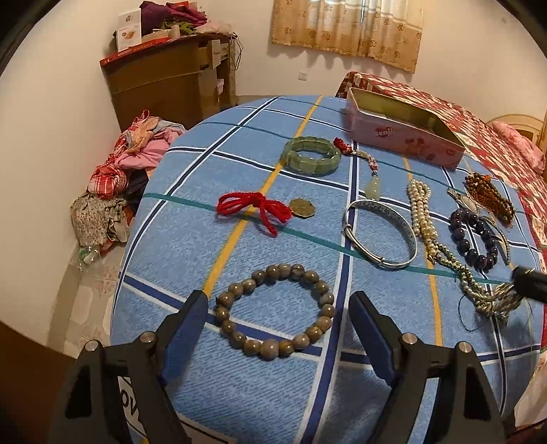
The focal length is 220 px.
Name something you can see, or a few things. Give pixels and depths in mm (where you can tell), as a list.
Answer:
- grey-brown bead bracelet [275,318]
- blue checked cloth [170,239]: 146 mm
- silver bangle [380,233]
- coin [302,208]: 180 mm
- jade pendant [373,187]: 209 mm
- green jade bracelet [310,156]

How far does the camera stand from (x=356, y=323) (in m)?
0.10

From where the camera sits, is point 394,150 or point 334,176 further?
point 394,150

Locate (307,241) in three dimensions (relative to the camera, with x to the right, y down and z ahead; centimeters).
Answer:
(2.5, 1.4, 15.5)

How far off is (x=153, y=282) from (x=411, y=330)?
0.17 m

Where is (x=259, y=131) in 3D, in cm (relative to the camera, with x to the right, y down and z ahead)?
(-1.9, -12.0, 26.9)

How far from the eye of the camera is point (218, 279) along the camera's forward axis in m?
0.13

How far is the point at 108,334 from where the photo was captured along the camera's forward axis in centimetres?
58.2

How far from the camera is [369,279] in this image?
13.6 centimetres

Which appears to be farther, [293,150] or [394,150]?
[394,150]

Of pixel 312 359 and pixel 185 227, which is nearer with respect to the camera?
pixel 312 359

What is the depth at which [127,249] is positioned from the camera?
14.7 cm

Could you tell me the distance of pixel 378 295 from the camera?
0.413 feet

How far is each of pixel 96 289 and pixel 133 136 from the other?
0.73 metres

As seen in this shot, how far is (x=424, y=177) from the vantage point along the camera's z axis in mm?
234

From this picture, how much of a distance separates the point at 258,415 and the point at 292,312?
6.2cm

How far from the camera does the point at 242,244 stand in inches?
5.79
